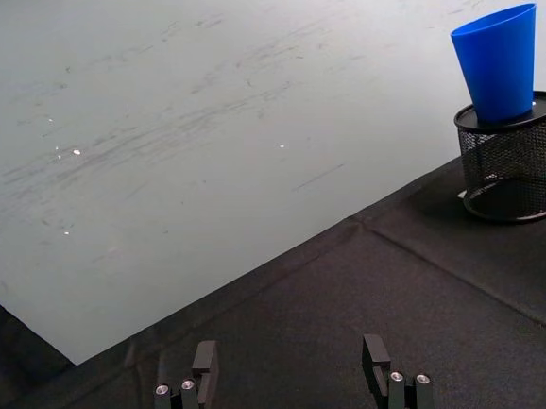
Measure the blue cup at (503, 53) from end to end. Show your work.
Real size ≈ 9.7 cm
Endpoints: (490, 13), (524, 116)
Apparent size = √((524 - 490)² + (116 - 13)²) = 108 px
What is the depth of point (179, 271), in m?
0.72
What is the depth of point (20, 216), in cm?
60.8
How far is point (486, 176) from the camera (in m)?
0.35
